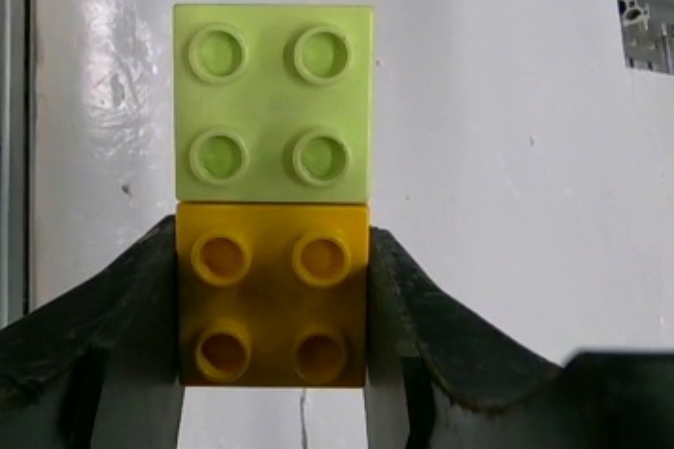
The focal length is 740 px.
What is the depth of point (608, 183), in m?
0.62
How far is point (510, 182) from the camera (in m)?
0.55
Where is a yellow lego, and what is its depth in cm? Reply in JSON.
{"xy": [274, 274], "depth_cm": 12.2}
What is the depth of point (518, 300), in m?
0.53
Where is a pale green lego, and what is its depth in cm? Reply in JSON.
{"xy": [274, 80], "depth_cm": 11.7}
